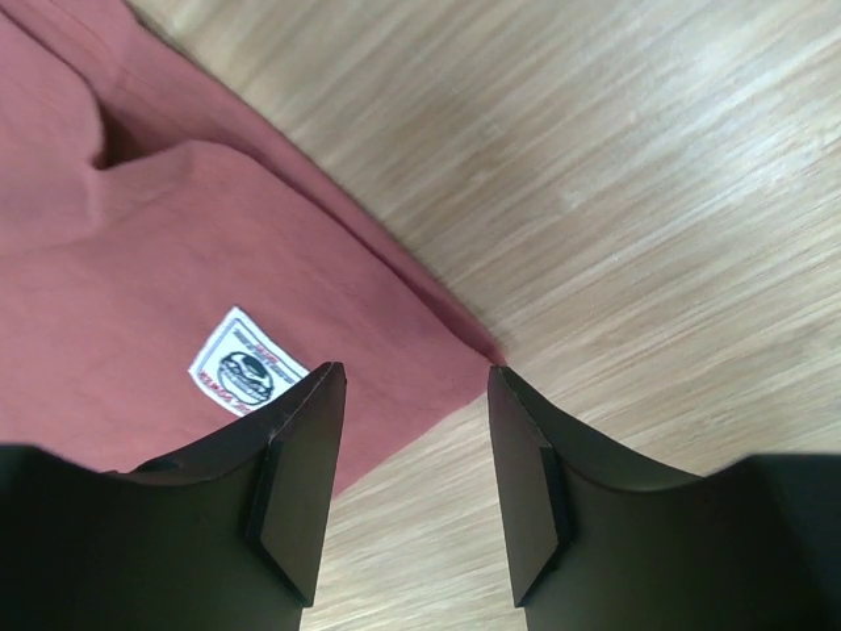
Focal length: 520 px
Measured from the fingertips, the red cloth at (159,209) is 11 cm away.
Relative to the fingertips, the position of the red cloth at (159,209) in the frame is higher.
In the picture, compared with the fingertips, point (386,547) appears lower.
